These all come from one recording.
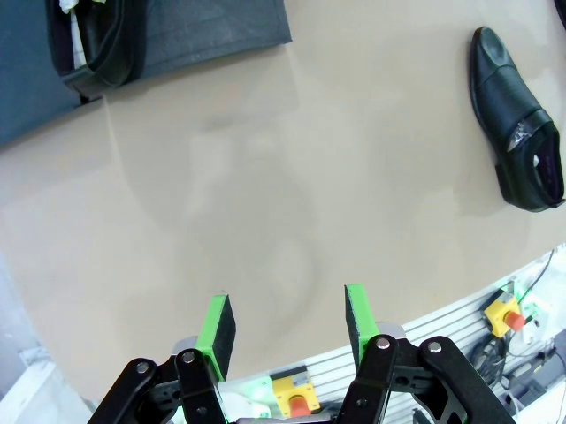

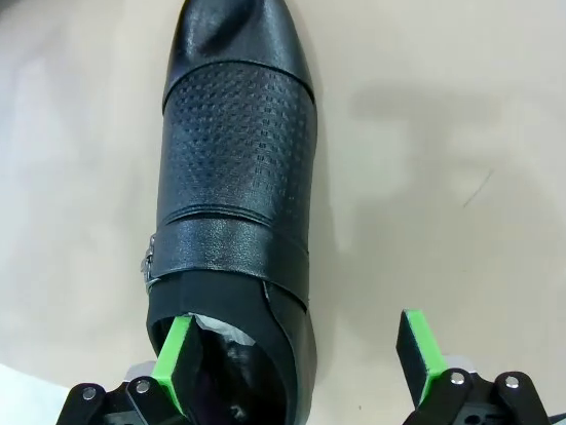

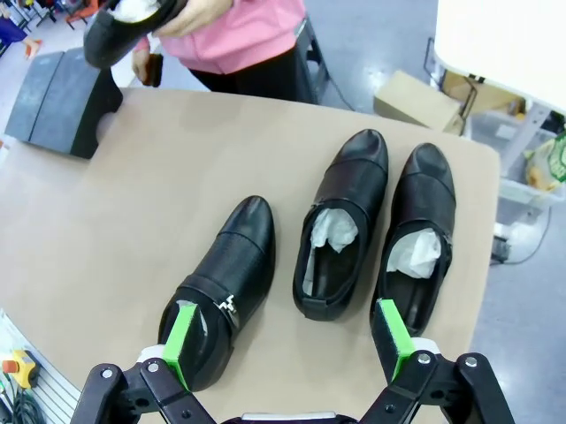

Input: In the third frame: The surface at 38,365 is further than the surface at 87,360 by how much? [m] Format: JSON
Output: {"value_m": 0.156}
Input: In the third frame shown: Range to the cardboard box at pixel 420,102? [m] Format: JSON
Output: {"value_m": 1.232}
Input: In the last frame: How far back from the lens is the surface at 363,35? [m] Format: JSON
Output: {"value_m": 1.772}
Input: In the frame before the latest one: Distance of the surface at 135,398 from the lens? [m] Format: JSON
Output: {"value_m": 0.089}
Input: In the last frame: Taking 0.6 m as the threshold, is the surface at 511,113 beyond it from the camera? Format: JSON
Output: {"value": true}
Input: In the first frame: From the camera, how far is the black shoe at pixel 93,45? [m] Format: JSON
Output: {"value_m": 0.218}
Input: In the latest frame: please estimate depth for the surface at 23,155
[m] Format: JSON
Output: {"value_m": 0.672}
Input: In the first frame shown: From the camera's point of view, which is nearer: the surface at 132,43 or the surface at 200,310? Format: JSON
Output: {"value": "surface at 132,43"}
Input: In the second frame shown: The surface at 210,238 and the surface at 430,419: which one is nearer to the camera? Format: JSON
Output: {"value": "surface at 430,419"}
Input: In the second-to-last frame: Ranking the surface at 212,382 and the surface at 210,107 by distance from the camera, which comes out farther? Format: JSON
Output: {"value": "surface at 210,107"}
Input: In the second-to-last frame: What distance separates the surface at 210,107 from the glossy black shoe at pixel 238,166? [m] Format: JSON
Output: {"value_m": 0.033}
